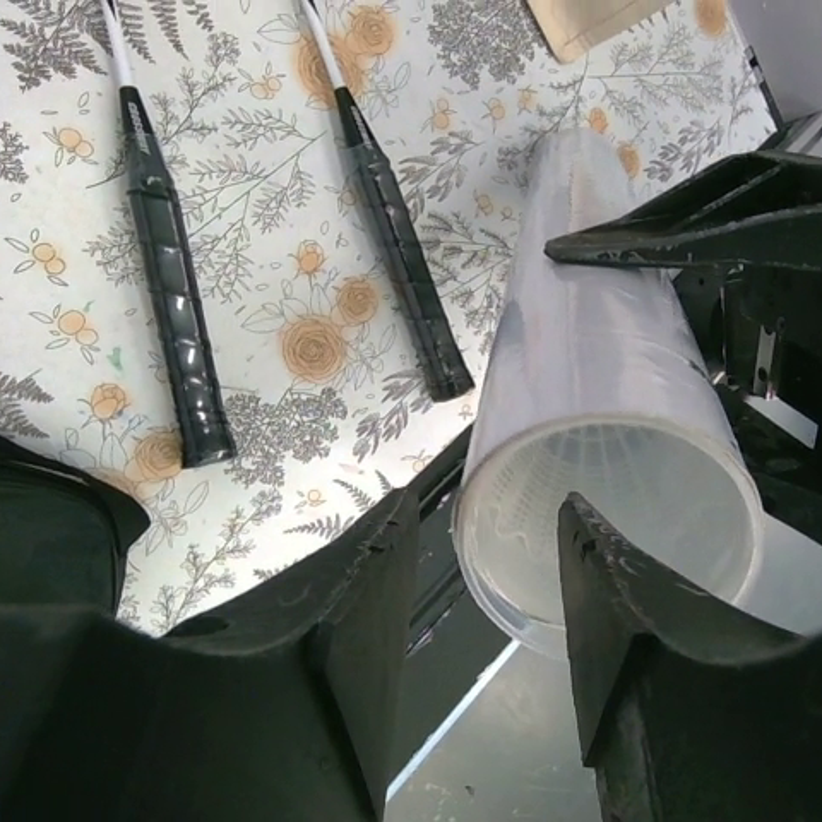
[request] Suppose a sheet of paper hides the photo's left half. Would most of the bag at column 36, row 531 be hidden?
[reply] Yes.
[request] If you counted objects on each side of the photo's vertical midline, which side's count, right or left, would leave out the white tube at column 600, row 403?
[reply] Left.
